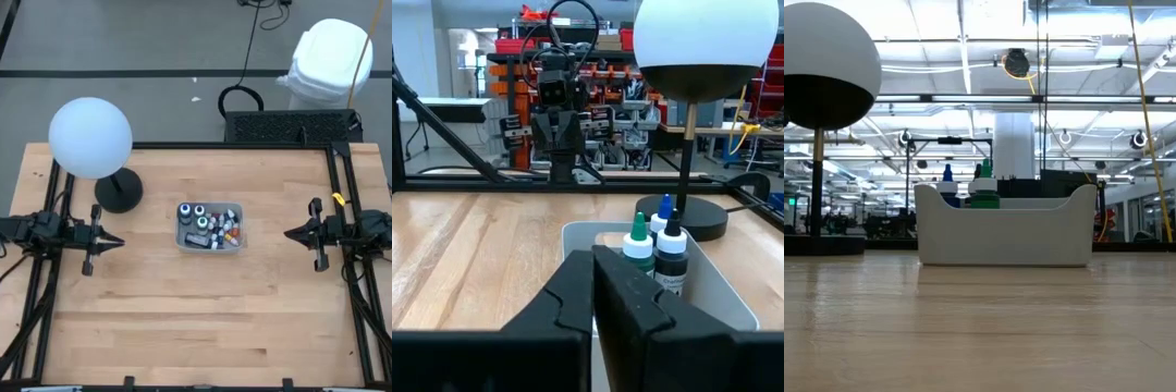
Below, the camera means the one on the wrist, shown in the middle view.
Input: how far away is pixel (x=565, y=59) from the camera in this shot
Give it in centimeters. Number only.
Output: 59
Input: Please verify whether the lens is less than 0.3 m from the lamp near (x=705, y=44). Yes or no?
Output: no
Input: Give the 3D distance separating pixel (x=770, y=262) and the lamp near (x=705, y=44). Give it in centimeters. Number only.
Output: 31
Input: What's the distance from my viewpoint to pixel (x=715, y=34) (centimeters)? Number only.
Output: 47
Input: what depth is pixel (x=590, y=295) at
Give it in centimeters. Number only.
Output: 7
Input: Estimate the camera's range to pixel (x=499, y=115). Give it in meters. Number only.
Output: 2.63
